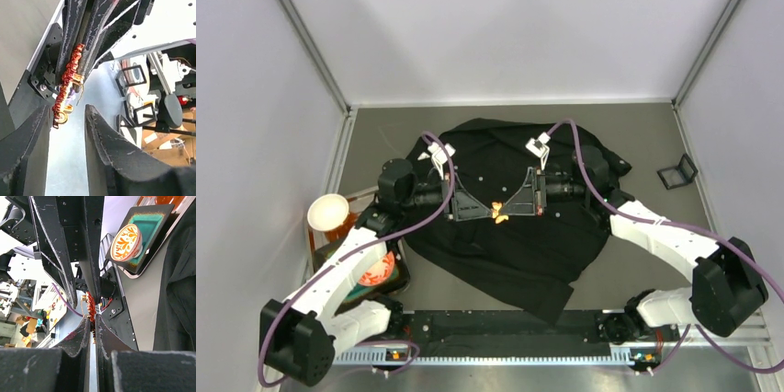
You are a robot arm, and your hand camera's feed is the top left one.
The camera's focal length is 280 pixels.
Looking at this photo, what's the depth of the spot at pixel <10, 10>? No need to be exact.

About 51 centimetres.

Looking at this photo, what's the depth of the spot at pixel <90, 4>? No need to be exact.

About 16 centimetres.

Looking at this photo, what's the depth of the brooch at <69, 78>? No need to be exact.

About 15 centimetres.

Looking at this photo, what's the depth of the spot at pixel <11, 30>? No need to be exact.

About 51 centimetres.

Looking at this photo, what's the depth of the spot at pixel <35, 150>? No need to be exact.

About 9 centimetres.

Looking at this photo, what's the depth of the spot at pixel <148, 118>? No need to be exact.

About 108 centimetres.

